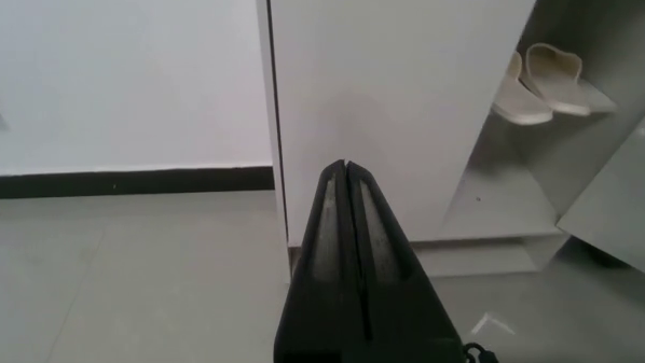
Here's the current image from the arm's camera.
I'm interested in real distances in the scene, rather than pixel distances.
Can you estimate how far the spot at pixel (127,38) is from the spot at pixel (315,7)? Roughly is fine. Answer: That's roughly 43 centimeters.
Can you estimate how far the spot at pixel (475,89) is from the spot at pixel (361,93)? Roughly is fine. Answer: That's roughly 12 centimeters.
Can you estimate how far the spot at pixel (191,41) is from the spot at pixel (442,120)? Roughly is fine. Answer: That's roughly 44 centimeters.
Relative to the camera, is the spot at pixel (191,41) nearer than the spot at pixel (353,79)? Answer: no
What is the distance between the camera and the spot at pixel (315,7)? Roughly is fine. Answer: About 31 centimeters.
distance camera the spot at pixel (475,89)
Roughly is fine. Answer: Roughly 39 centimeters from the viewpoint.
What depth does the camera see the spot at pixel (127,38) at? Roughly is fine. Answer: The spot at pixel (127,38) sits about 59 centimeters away.
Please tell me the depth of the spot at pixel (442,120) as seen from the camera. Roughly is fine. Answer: Close to 41 centimeters.
